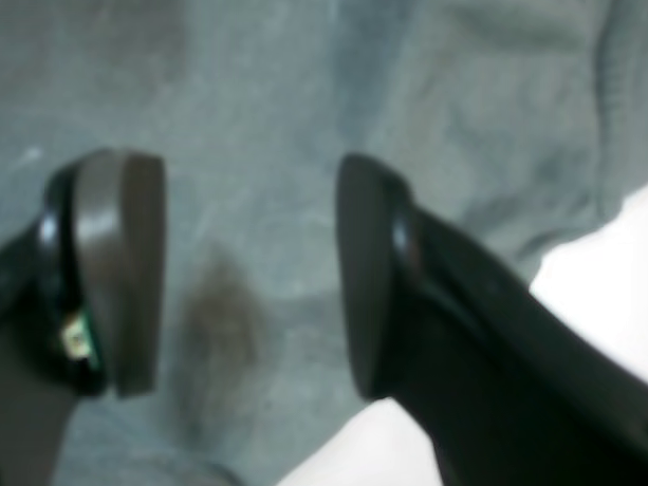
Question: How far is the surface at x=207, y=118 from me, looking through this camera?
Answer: about 13.9 cm

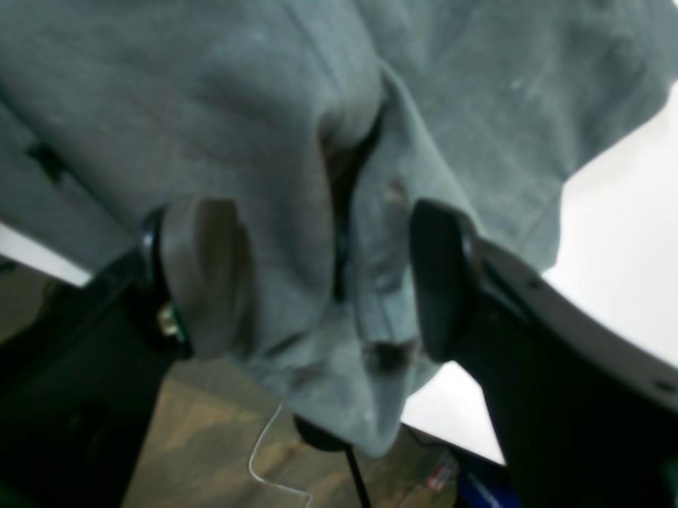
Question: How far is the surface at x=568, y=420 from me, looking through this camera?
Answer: about 6.3 cm

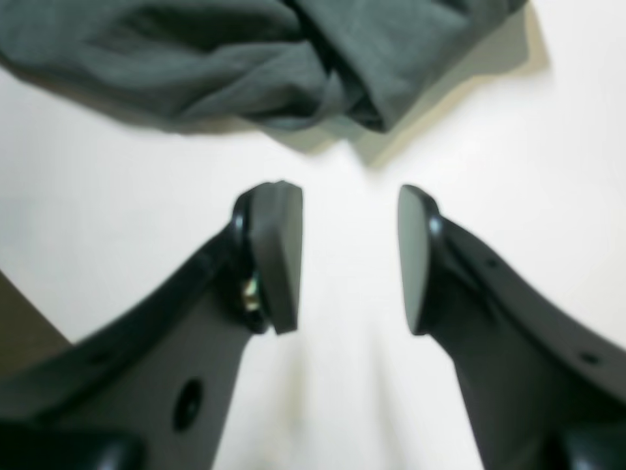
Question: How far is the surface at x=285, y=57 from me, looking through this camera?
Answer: about 18.2 cm

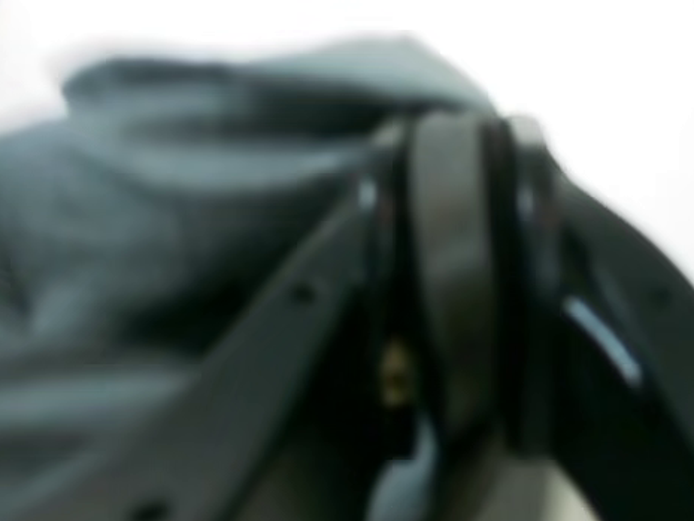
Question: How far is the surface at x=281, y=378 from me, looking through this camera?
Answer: about 7.5 cm

